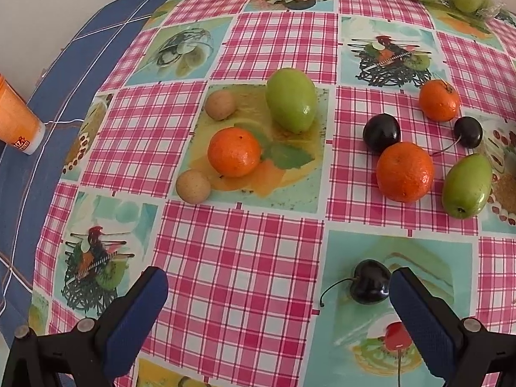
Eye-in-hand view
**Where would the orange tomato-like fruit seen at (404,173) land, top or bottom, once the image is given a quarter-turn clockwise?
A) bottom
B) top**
A

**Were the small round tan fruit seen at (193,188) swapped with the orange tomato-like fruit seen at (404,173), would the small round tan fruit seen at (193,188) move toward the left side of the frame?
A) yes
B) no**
B

